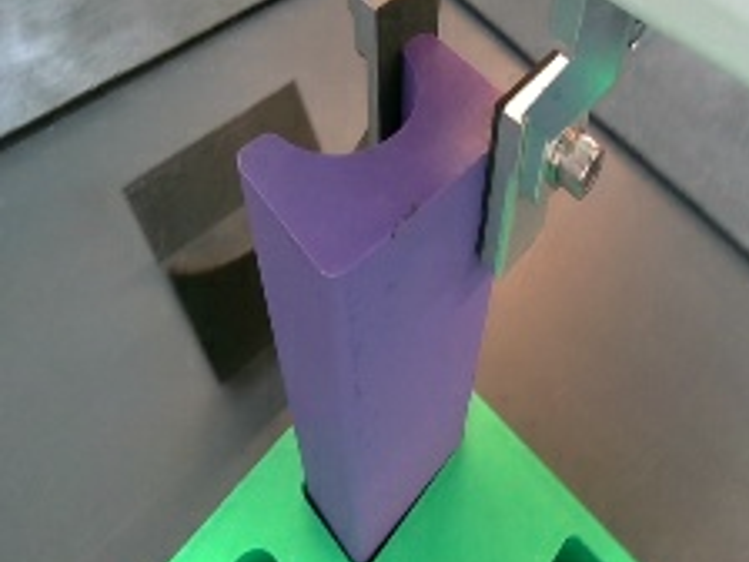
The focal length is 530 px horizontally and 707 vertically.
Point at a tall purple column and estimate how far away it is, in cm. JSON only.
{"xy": [376, 279], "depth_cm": 11.1}
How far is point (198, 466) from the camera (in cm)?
26.7
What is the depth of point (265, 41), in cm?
43.2
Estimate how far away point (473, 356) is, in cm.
18.2
